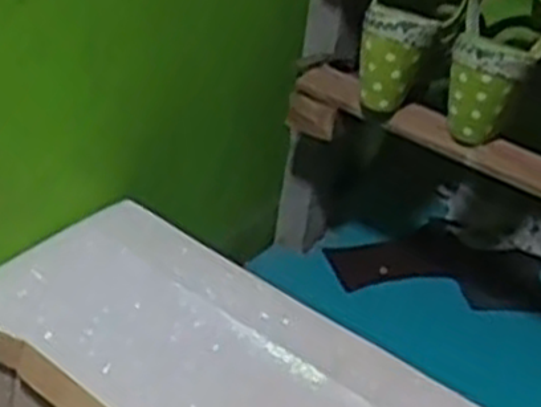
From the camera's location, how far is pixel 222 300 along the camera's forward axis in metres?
0.815

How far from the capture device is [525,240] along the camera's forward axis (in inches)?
47.76

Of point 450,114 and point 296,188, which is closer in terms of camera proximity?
point 450,114

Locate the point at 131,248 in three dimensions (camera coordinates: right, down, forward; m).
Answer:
(-0.116, 0.038, 0.848)

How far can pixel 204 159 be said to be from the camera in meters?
1.073

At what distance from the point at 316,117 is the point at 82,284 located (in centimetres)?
28.9

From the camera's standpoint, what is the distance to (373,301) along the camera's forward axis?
1.092m

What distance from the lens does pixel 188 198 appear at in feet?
3.546

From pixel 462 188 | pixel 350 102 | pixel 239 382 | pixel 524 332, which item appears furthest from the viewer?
pixel 462 188

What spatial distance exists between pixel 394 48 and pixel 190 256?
0.806 feet

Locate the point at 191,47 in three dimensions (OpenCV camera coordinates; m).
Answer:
(-0.078, -0.154, 0.994)

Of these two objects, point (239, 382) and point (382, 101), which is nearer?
point (239, 382)

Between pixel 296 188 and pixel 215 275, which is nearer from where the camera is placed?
pixel 215 275

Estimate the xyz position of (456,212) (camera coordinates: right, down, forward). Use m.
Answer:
(0.226, 0.011, 1.253)

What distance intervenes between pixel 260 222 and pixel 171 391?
41.7 centimetres

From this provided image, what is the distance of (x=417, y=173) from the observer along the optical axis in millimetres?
1266

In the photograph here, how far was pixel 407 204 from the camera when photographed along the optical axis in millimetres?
1280

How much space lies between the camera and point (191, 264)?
84.5 centimetres

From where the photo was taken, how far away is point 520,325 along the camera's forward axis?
42.71 inches

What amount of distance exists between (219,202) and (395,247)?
0.211m

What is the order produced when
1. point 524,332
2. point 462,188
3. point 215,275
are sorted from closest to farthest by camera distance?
point 215,275, point 524,332, point 462,188

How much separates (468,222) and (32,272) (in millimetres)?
623

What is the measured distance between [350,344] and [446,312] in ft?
1.108
